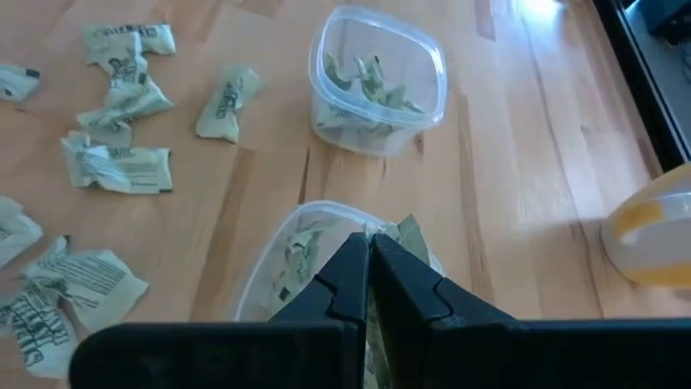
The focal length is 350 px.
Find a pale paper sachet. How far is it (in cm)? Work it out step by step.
Pixel: (87, 276)
Opposite edges: (50, 248), (127, 313)
Size in pixels = sqrt((127 - 50)^2 + (313 - 248)^2) = 101 px
Actual size ≈ 4.7 cm
Depth = focal length * actual size / size in pixels = 350 * 4.7 / 101 = 16.3 cm
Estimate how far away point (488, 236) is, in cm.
25.2
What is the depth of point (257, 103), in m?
0.24
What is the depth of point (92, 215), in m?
0.18
